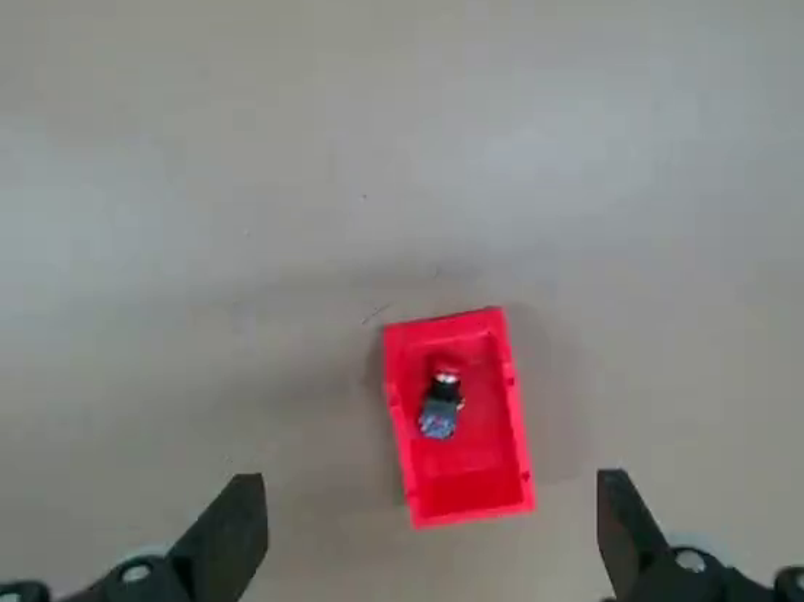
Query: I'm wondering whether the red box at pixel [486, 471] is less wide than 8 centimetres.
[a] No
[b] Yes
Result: [a] No
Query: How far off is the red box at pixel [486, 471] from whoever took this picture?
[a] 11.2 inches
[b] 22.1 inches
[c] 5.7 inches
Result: [b] 22.1 inches
